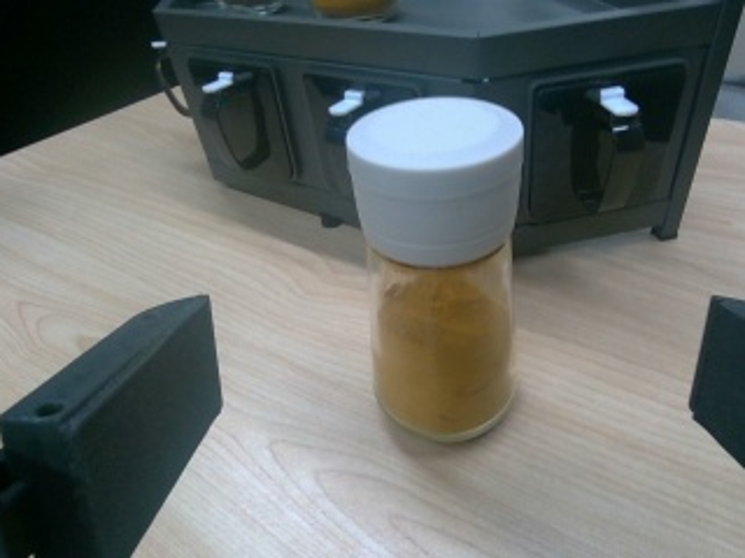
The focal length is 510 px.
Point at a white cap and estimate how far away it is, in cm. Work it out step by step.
Pixel: (436, 145)
Edges: (352, 182), (520, 182)
Size in pixels = 520 − 352 = 168 px
Real size ≈ 5.5 cm
Distance from the camera = focal length × real size / size in pixels = 510 × 5.5 / 168 = 16.7 cm
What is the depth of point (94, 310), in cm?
33.4
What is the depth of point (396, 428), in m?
0.245
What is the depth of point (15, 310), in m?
0.340
